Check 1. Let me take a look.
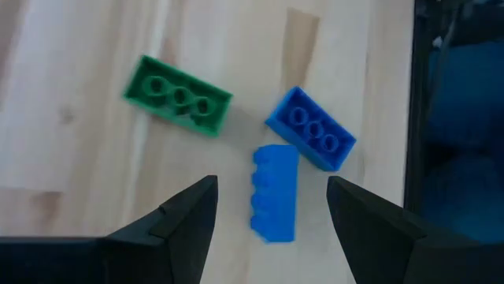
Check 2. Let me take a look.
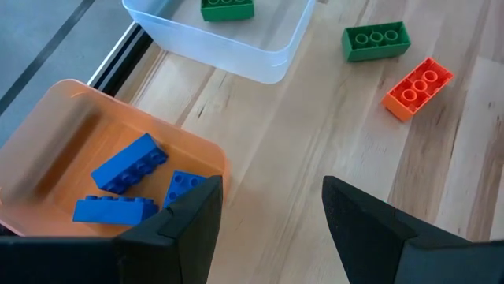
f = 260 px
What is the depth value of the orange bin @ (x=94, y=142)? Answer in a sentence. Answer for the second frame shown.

The orange bin @ (x=94, y=142) sits 28.0 centimeters from the camera.

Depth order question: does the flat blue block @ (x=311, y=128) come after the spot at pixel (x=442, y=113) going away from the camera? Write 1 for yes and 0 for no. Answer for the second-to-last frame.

0

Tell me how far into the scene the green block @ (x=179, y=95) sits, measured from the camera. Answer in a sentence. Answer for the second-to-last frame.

From where the picture was taken, the green block @ (x=179, y=95) is about 17.0 centimeters away.

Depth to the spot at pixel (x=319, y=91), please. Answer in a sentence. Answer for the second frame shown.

The range from the camera to the spot at pixel (x=319, y=91) is 28.1 centimeters.

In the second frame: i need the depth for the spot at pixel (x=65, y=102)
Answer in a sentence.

The spot at pixel (x=65, y=102) lies at roughly 24.6 centimeters from the camera.

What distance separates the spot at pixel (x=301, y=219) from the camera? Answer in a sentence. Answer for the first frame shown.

The range from the camera to the spot at pixel (x=301, y=219) is 20.9 centimeters.

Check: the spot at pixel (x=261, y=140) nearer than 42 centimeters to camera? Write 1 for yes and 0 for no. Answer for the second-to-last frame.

1

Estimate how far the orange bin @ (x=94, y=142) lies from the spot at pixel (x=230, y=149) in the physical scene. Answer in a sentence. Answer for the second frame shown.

From the spot at pixel (x=230, y=149) to the orange bin @ (x=94, y=142) it is 15.3 centimeters.

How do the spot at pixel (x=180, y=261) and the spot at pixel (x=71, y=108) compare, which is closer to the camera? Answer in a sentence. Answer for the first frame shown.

From the camera's viewpoint, the closer of the spot at pixel (x=180, y=261) and the spot at pixel (x=71, y=108) is the spot at pixel (x=180, y=261).

